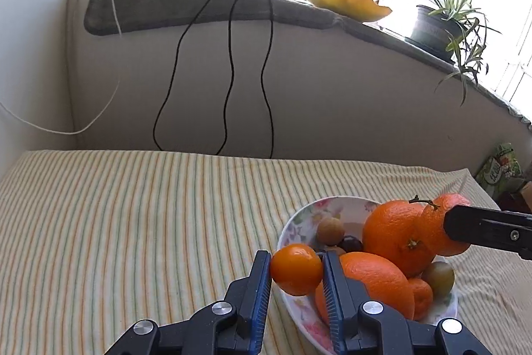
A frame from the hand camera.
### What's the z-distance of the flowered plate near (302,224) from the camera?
approximately 22.6 cm

